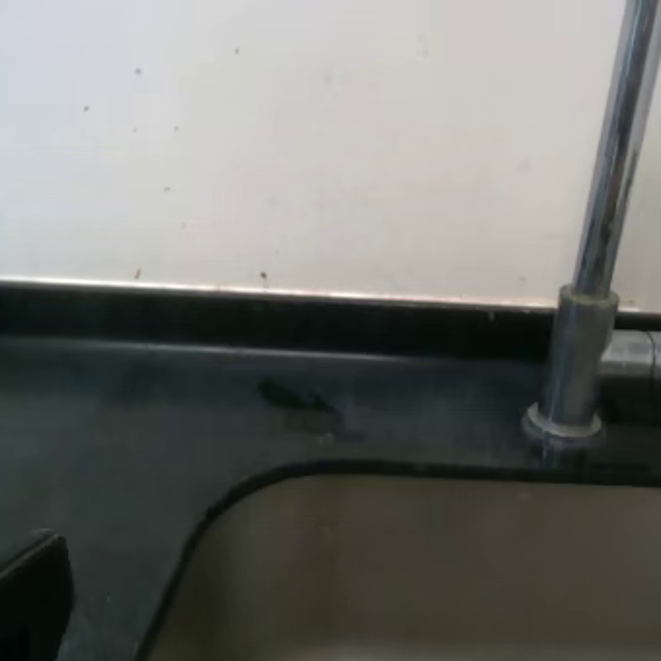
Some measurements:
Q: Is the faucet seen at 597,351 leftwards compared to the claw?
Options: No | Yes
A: No
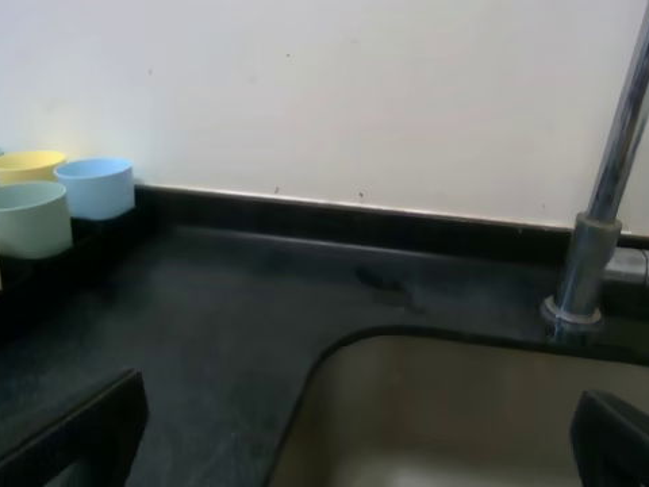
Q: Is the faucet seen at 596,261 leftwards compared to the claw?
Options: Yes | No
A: No
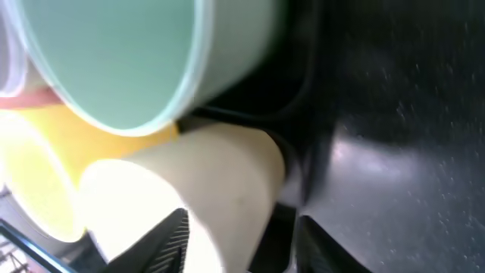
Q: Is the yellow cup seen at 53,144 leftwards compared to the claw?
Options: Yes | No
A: Yes
